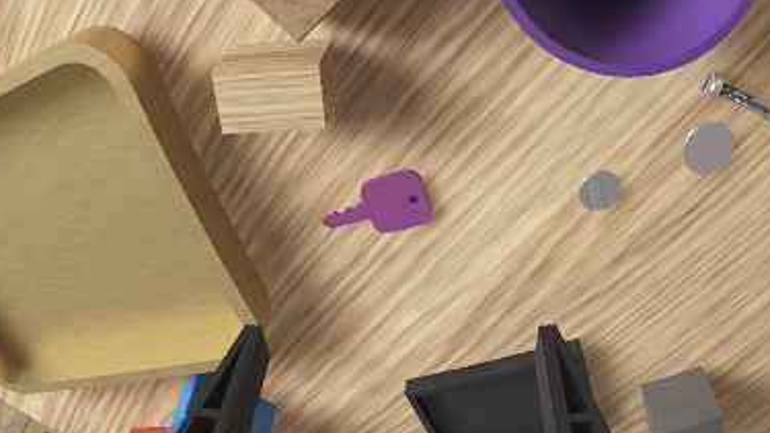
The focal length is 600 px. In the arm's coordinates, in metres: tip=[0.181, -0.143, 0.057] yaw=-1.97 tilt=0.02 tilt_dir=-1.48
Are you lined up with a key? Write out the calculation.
Key: at (387, 204)
Where the gripper would land: (411, 129)
Offset right in the image ≈ -0.011 m
Offset up in the image ≈ -0.032 m
Image right, in the arm's axes = (cos(yaw), sin(yaw)) = (cos(-1.97), sin(-1.97)) = (-0.389, -0.921)
Image up, in the arm's axes = (-sin(yaw), cos(yaw)) = (0.921, -0.389)
Move = offset right * image right + offset up * image up = -0.011 * (-0.389, -0.921) + (-0.032) * (0.921, -0.389) = (-0.025, 0.023) m
New position = tip + move = (0.181, -0.143) + (-0.025, 0.023) = (0.156, -0.120) m
Length of the move = sqrt((-0.025)^2 + 0.023^2) = 0.034 m
Lined up (within 0.02 m)? 0.034 >= 0.02, so no
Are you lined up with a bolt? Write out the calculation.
Bolt: at (738, 97)
Where the gripper would land: (411, 129)
Offset right in the image ≈ 0.134 m
Offset up in the image ≈ 0.019 m
Image right, in the arm's axes = (cos(yaw), sin(yaw)) = (cos(-1.97), sin(-1.97)) = (-0.389, -0.921)
Image up, in the arm's axes = (-sin(yaw), cos(yaw)) = (0.921, -0.389)
Move = offset right * image right + offset up * image up = 0.134 * (-0.389, -0.921) + 0.019 * (0.921, -0.389) = (-0.035, -0.131) m
New position = tip + move = (0.181, -0.143) + (-0.035, -0.131) = (0.146, -0.274) m
Length of the move = sqrt((-0.035)^2 + (-0.131)^2) = 0.136 m
Lined up (within 0.02 m)? 0.136 >= 0.02, so no
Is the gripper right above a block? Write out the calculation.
Block: at (276, 87)
Where the gripper would land: (411, 129)
Offset right in the image ≈ -0.044 m
Offset up in the image ≈ 0.032 m
Image right, in the arm's axes = (cos(yaw), sin(yaw)) = (cos(-1.97), sin(-1.97)) = (-0.389, -0.921)
Image up, in the arm's axes = (-sin(yaw), cos(yaw)) = (0.921, -0.389)
Move = offset right * image right + offset up * image up = -0.044 * (-0.389, -0.921) + 0.032 * (0.921, -0.389) = (0.047, 0.028) m
New position = tip + move = (0.181, -0.143) + (0.047, 0.028) = (0.228, -0.115) m
Length of the move = sqrt(0.047^2 + 0.028^2) = 0.055 m
Lined up (within 0.02 m)? 0.055 >= 0.02, so no
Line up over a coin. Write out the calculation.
Coin: at (598, 189)
Where the gripper would land: (411, 129)
Offset right in the image ≈ 0.079 m
Offset up in the image ≈ -0.028 m
Image right, in the arm's axes = (cos(yaw), sin(yaw)) = (cos(-1.97), sin(-1.97)) = (-0.389, -0.921)
Image up, in the arm's axes = (-sin(yaw), cos(yaw)) = (0.921, -0.389)
Move = offset right * image right + offset up * image up = 0.079 * (-0.389, -0.921) + (-0.028) * (0.921, -0.389) = (-0.057, -0.062) m
New position = tip + move = (0.181, -0.143) + (-0.057, -0.062) = (0.124, -0.205) m
Length of the move = sqrt((-0.057)^2 + (-0.062)^2) = 0.084 m
Lined up to begin with (within 0.02 m)? 0.084 >= 0.02, so no
